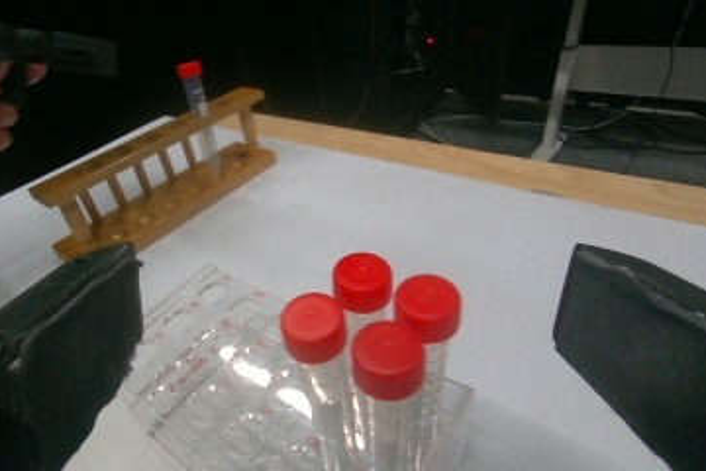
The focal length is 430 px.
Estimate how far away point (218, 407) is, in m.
0.18
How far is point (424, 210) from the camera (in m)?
0.39
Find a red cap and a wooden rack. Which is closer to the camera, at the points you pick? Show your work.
Red cap: at (389, 352), depth ≈ 11.9 cm
Wooden rack: at (150, 214), depth ≈ 41.5 cm
Comparison: 11.9 < 41.5
Closer to the camera: red cap
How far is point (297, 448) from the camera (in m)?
0.16
